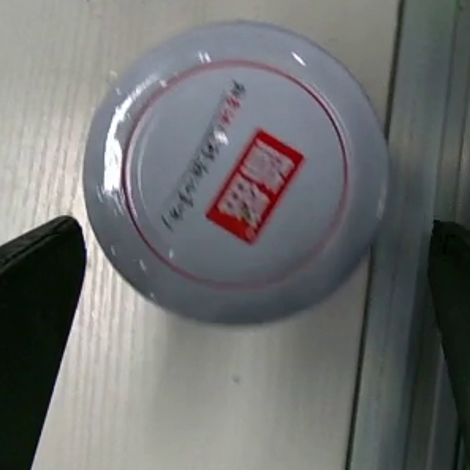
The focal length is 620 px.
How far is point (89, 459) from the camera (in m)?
0.214
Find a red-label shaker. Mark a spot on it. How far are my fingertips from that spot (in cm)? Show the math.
Where the fingertips would meet: pixel (253, 234), depth ≈ 14.9 cm
Red-label shaker: pixel (236, 171), depth ≈ 11.9 cm
Ahead = object depth - fingertip depth = 11.9 - 14.9 = -3.0 cm
Right of the fingertips ≈ -0.2 cm
Down from the fingertips ≈ -1.5 cm
Distance = √(ahead² + right² + down²) = √((-3.0)² + (-0.2)² + (-1.5)²) = 3.4 cm
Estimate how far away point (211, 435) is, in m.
0.215
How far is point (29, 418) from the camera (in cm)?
11.8
